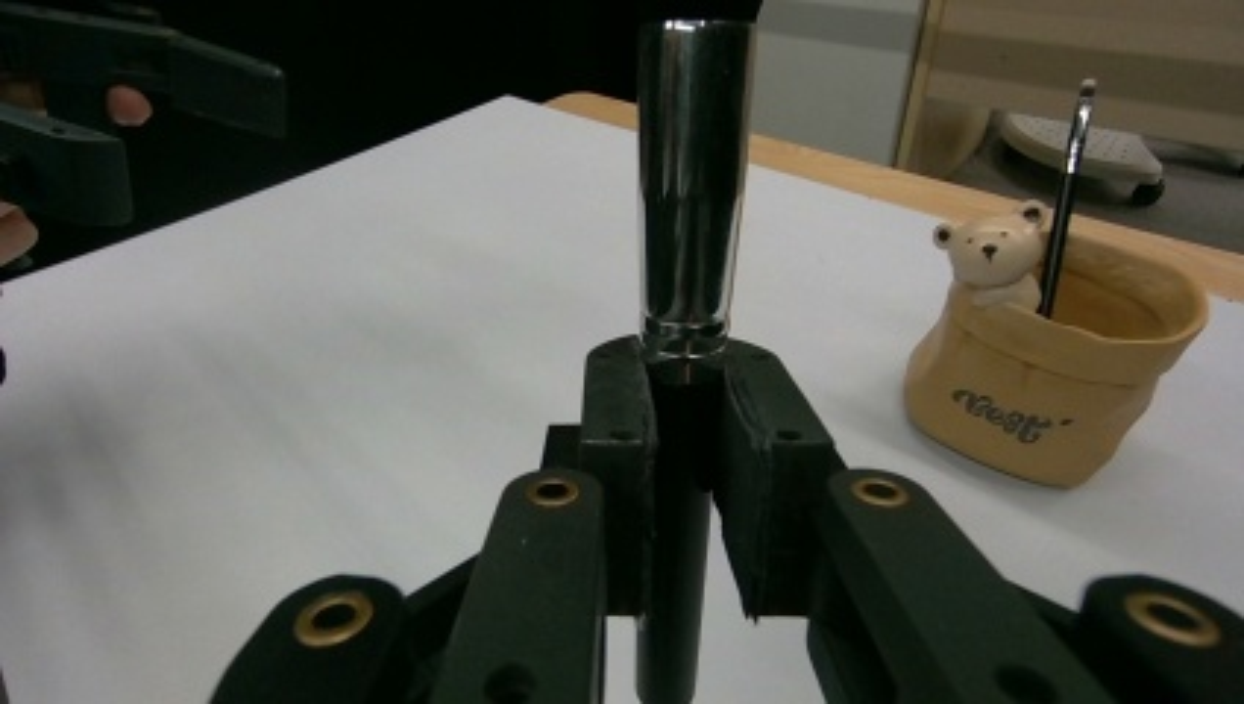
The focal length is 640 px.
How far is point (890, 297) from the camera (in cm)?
35.4
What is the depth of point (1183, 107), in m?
1.099
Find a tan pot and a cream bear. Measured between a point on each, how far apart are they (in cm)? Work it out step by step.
Tan pot: at (1031, 388), depth ≈ 22.6 cm
Cream bear: at (996, 244), depth ≈ 21.3 cm
Offset in the image plane ≈ 5.3 cm
Depth offset = 22.6 − 21.3 = 1.3 cm
Distance = √(offset in the image plane² + depth offset²) = √(5.3² + 1.3²) = 5.5 cm
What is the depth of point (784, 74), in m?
1.509
